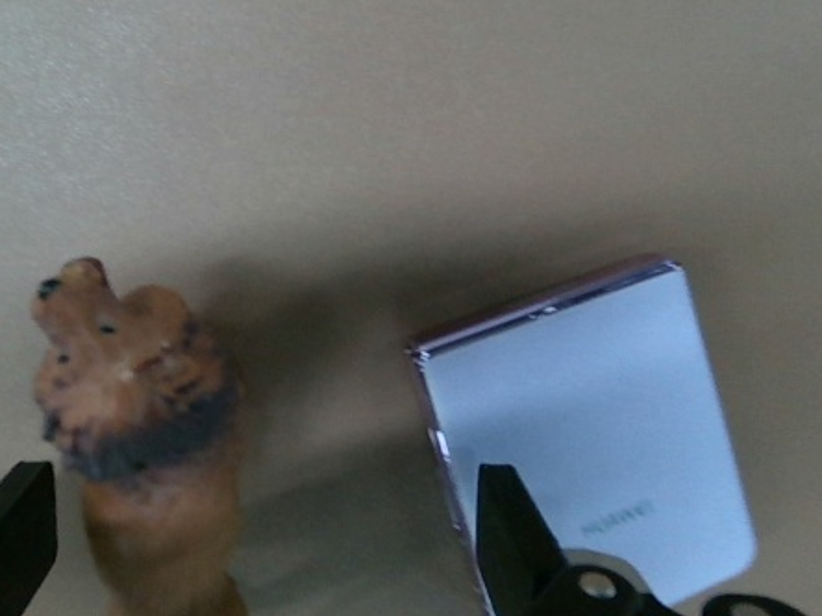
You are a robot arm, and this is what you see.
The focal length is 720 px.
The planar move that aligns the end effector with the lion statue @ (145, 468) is 19 mm left and 20 mm up.
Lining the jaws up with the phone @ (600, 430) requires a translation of 83 mm right and 5 mm up.
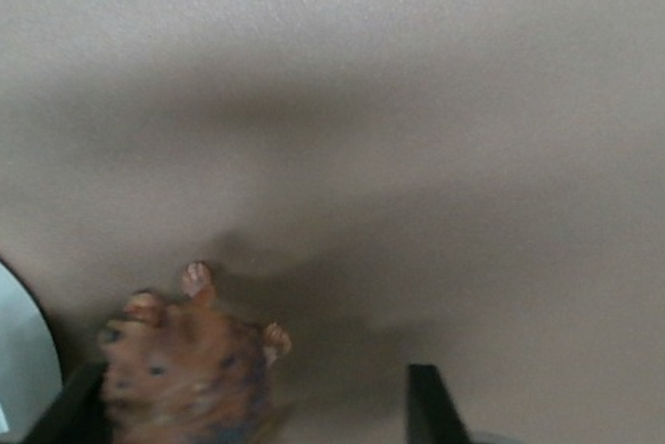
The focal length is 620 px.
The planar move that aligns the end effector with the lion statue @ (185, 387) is 12 mm left and 20 mm up.
